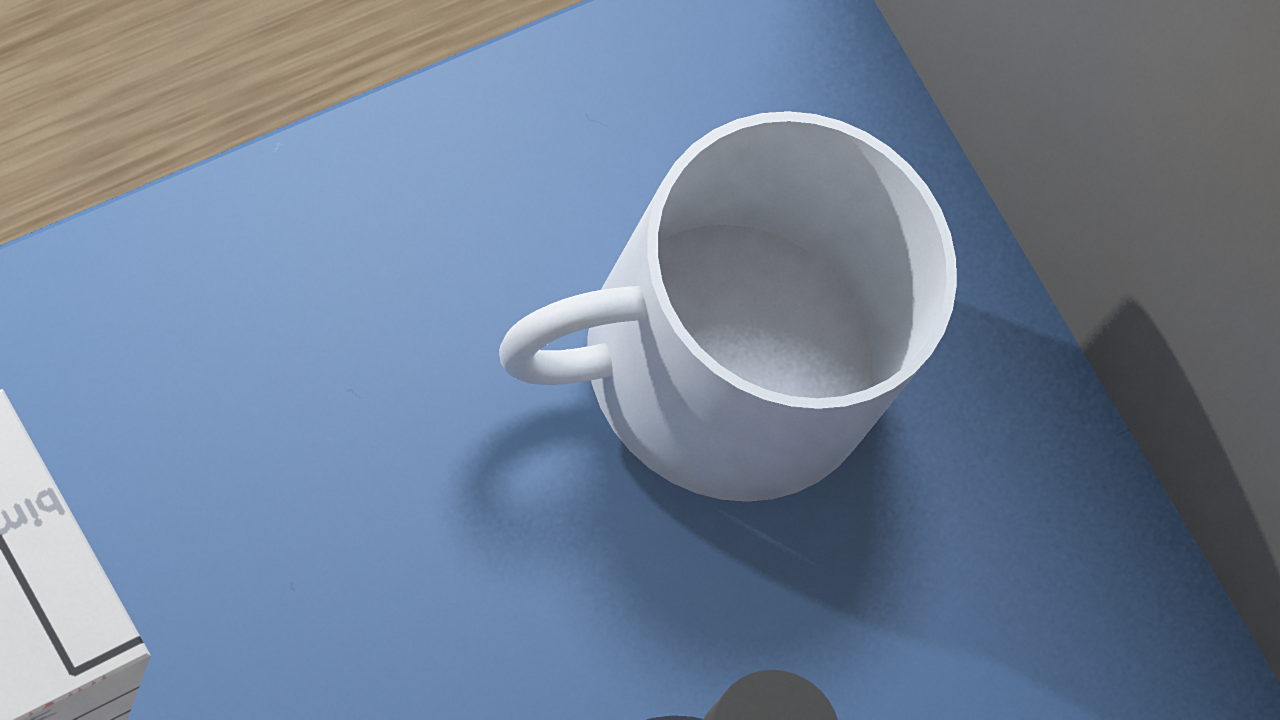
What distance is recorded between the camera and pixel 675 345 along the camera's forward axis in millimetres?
1079

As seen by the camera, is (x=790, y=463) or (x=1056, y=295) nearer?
(x=790, y=463)

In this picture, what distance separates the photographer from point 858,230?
114.9cm

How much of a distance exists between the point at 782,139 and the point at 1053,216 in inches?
4.04

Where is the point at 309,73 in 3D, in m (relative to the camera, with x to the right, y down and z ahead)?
(-0.166, -0.144, 1.949)

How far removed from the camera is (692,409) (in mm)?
1098

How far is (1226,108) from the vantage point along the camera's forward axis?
106.0 cm

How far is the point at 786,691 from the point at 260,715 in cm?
25.4

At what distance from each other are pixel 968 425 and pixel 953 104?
0.10 meters

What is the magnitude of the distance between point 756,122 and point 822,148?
1.06 inches

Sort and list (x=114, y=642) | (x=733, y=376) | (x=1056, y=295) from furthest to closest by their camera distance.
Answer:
(x=1056, y=295)
(x=733, y=376)
(x=114, y=642)

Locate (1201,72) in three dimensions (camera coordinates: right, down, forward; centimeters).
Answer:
(15.4, -7.9, 106.4)

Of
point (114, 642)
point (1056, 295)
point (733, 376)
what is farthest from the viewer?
point (1056, 295)

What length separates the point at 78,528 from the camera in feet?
2.91

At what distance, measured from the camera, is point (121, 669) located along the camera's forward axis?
2.876 ft

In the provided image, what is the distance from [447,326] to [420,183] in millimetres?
46

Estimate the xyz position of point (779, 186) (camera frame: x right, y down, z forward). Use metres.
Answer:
(0.041, -0.051, 1.148)

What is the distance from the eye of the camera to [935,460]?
3.830ft

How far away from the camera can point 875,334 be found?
1166 mm

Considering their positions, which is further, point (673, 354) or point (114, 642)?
point (673, 354)

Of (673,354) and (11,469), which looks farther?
(673,354)

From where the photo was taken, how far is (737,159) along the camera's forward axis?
1.13 m

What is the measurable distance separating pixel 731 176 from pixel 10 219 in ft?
2.69
